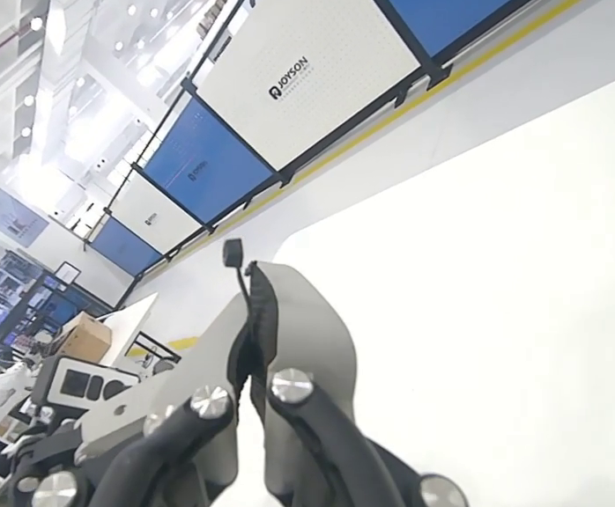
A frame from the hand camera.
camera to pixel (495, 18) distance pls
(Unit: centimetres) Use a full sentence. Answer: The range from the camera to pixel (495, 18) is 217.6 cm.
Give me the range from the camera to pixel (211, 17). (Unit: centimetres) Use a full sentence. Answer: Pixel (211, 17) appears at a camera distance of 540.0 cm.
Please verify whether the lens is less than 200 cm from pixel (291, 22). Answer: no
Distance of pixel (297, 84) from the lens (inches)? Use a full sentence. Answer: In this image, the depth of pixel (297, 84) is roughly 108.8 in.
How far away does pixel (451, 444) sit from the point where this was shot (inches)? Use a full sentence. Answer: Pixel (451, 444) appears at a camera distance of 10.3 in.
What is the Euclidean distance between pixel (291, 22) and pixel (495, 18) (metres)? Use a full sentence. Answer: Measured in 3D, the distance from pixel (291, 22) to pixel (495, 18) is 1.112 m.
